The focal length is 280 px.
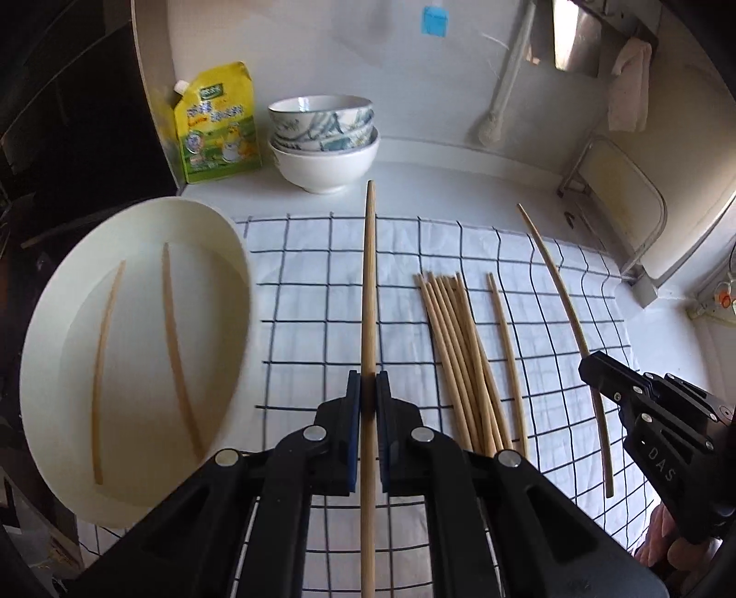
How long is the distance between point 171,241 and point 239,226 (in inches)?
3.16

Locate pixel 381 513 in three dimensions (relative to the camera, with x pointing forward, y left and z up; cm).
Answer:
(17.0, -1.1, -15.3)

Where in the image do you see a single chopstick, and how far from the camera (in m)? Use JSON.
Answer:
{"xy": [510, 359], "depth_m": 0.241}

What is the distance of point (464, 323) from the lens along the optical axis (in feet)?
0.829

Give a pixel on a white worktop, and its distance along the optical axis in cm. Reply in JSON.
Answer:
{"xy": [460, 161], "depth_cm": 39.8}

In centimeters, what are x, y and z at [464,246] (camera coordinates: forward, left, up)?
(29.3, -10.7, 6.8)

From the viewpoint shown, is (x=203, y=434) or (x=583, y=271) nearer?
(x=203, y=434)

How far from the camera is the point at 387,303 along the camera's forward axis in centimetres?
26.3

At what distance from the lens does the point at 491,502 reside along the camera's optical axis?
2.35 inches

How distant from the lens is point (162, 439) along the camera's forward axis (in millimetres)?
156

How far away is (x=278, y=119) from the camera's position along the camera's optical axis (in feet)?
0.760

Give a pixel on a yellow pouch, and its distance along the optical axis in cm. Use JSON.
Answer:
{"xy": [216, 124], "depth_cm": 29.6}

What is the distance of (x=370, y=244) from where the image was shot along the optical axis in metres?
0.158

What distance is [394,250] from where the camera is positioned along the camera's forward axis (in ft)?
0.948

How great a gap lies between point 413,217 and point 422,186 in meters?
0.115

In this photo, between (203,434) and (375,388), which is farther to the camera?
(203,434)

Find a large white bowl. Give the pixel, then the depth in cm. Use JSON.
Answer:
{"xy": [221, 230], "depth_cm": 21.0}

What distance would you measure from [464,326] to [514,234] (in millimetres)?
140

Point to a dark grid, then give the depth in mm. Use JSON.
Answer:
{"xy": [313, 294], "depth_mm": 260}

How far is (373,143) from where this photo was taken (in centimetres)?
28.3

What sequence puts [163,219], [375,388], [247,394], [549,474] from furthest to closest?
[163,219] → [549,474] → [247,394] → [375,388]
